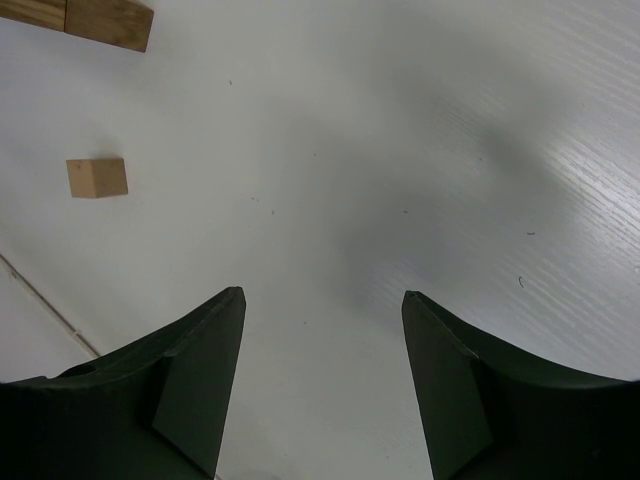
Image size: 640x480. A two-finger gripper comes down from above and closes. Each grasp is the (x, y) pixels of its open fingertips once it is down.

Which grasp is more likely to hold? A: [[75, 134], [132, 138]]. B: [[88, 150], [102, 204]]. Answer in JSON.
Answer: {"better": "B", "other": "misses"}

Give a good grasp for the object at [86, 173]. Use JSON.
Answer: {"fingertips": [[114, 145], [116, 208]]}

